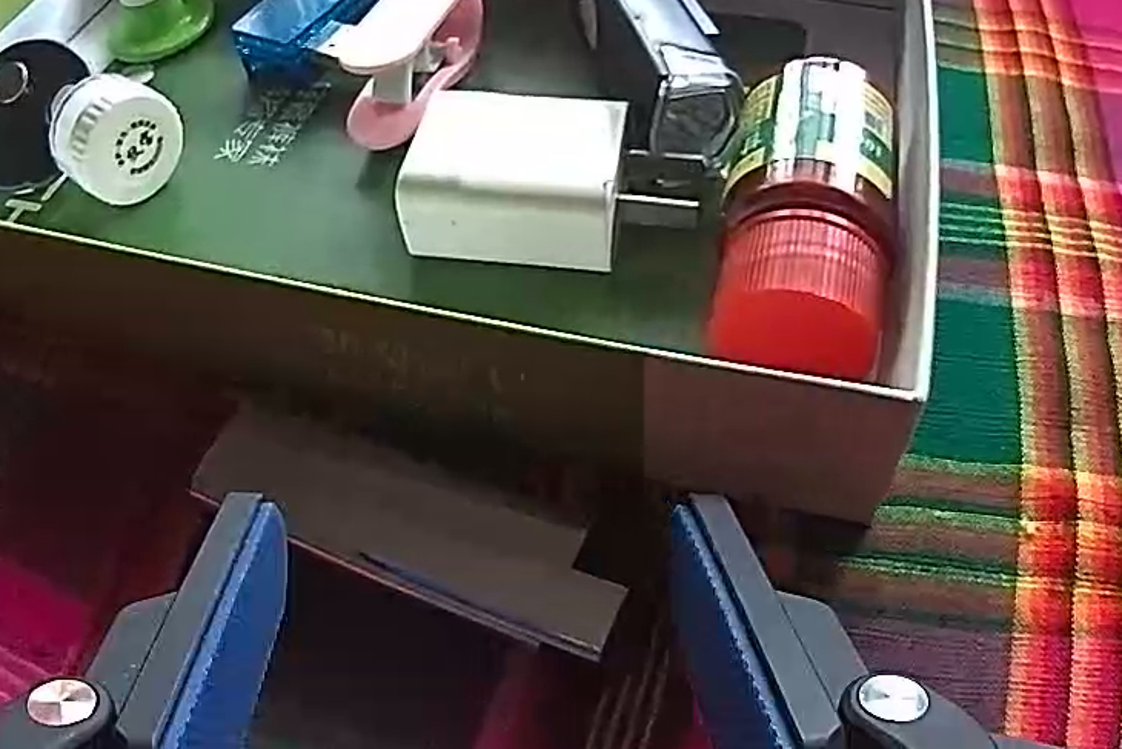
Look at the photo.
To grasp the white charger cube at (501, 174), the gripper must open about forty millimetres.
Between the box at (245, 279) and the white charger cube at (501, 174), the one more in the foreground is the box.
